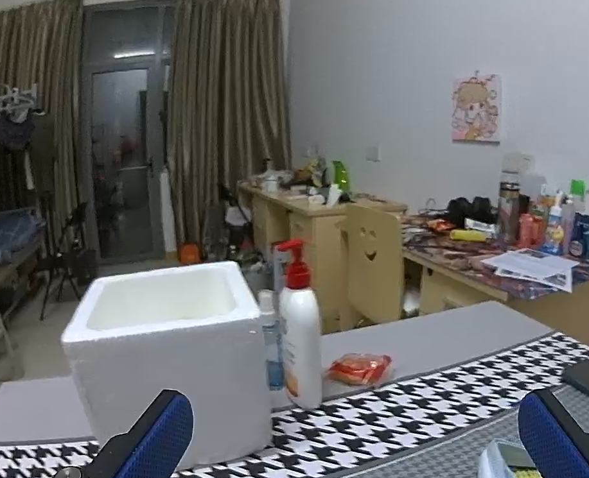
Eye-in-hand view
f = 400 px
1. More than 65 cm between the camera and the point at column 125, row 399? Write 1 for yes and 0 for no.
0
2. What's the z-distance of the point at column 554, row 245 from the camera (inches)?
Estimated at 42.6 in.
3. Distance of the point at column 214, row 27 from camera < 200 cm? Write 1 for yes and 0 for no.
0
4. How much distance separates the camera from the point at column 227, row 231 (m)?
Its depth is about 3.361 m.
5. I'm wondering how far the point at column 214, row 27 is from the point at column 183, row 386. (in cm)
389.3 cm or so.
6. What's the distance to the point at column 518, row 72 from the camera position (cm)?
About 127.8 cm.
